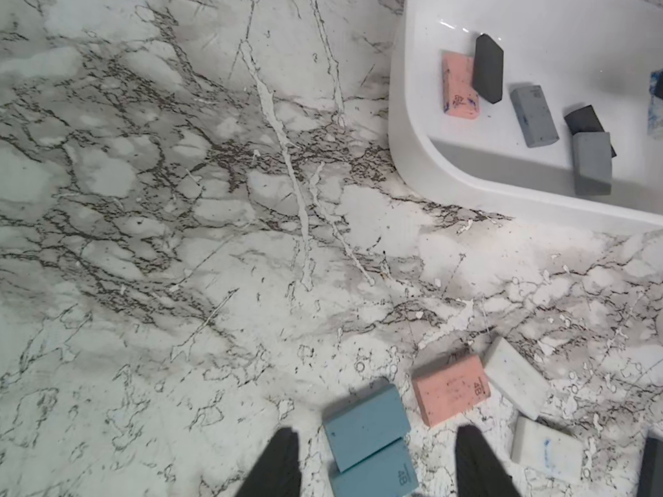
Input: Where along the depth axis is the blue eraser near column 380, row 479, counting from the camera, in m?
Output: ~0.228m
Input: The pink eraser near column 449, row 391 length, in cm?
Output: ~4.4cm
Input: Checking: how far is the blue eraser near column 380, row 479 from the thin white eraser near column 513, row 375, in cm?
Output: ~9.8cm
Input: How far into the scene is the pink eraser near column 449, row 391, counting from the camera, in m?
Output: ~0.250m
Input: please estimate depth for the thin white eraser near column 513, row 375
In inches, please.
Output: ~10.5in
